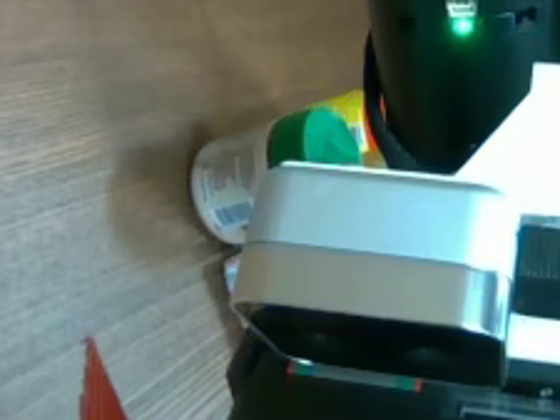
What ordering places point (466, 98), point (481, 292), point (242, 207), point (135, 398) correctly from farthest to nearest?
point (242, 207) → point (135, 398) → point (466, 98) → point (481, 292)

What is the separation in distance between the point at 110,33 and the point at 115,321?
6.27 inches

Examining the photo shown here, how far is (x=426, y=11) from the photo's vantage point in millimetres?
176

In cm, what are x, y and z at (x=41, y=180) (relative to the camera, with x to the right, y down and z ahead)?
(-11.0, -1.4, 39.7)

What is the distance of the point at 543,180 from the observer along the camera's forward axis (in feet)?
0.425

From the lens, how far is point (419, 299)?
0.373 ft

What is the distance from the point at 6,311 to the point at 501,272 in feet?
0.965

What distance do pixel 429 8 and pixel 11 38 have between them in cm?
27.9

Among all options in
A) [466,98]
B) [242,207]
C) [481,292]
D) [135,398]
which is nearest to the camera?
[481,292]

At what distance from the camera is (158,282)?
0.443 m

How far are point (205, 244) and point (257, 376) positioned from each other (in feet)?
1.029

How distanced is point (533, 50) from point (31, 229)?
0.271m

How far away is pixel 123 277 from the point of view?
1.392ft

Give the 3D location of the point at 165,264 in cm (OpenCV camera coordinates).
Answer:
(-6.0, 2.9, 44.9)

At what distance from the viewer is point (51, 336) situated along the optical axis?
14.96 inches

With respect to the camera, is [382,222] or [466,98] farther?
[466,98]

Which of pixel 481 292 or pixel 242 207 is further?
pixel 242 207

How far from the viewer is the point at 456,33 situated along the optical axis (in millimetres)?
177

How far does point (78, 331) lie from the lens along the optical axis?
39.4 cm

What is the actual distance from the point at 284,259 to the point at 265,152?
336mm

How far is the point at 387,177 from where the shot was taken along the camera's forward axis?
0.393ft

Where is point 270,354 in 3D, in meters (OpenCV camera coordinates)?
(-0.002, 0.030, 0.171)
